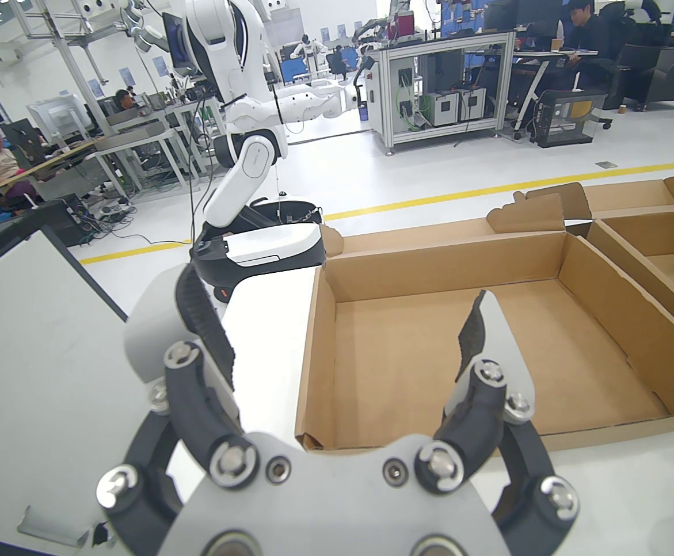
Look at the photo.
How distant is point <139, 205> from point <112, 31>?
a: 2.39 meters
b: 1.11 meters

a

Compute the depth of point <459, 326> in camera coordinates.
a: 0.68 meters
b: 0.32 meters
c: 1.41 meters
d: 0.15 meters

b

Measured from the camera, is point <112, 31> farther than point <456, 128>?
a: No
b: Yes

b

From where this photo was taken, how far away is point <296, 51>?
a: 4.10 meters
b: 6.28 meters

a

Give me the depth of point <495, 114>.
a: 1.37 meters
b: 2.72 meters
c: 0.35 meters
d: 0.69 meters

b

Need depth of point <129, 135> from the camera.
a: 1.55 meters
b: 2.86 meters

b

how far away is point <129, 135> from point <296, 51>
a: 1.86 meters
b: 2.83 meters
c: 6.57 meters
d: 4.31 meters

b

